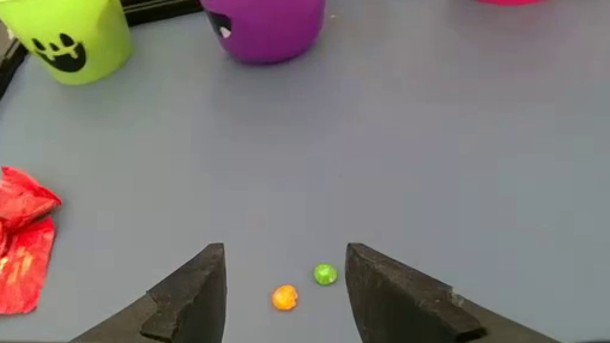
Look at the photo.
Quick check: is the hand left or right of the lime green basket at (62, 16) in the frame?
Right.
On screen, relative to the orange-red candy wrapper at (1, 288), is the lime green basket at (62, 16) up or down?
Up.
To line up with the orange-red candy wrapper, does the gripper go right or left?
Left.
